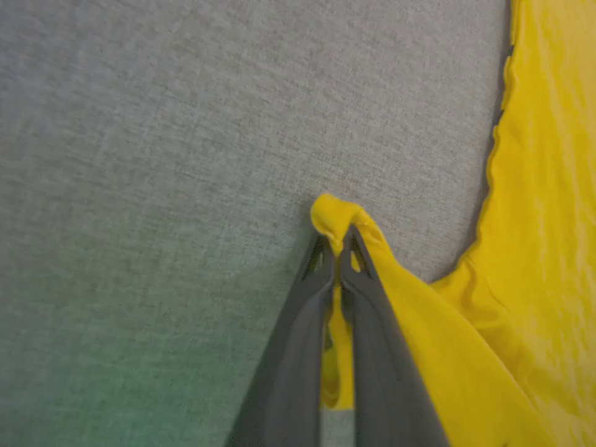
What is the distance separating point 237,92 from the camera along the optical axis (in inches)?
3.65

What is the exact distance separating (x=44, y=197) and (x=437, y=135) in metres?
0.132

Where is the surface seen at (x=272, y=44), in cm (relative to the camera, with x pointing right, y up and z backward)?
(-0.8, 5.9, -9.7)

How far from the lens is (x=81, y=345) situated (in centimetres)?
8.0

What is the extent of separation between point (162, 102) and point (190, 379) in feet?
0.258

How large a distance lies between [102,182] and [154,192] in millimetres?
12

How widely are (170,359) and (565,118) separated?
0.226 m

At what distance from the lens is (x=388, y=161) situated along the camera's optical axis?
0.369ft

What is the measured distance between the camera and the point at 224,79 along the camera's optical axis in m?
0.092

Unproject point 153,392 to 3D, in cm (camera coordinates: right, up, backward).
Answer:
(-3.9, -4.6, -8.6)

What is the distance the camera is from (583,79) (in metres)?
0.172

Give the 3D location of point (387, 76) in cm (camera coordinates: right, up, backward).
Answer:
(3.5, 5.8, -11.3)

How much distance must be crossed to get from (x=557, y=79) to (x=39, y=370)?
0.855 feet

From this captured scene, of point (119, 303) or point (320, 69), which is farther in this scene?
point (320, 69)

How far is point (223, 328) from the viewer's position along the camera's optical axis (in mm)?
92

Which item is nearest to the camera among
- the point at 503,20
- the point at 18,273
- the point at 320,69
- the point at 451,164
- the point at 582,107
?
the point at 18,273

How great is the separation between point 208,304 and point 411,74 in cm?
11.5

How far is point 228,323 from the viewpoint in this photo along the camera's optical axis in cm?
9.3

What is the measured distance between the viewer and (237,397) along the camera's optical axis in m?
0.094

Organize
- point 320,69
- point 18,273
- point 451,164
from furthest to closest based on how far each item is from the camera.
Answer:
point 451,164, point 320,69, point 18,273

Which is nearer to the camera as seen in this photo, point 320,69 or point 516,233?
point 320,69

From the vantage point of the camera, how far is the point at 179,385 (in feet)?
0.291

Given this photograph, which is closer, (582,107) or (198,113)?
(198,113)
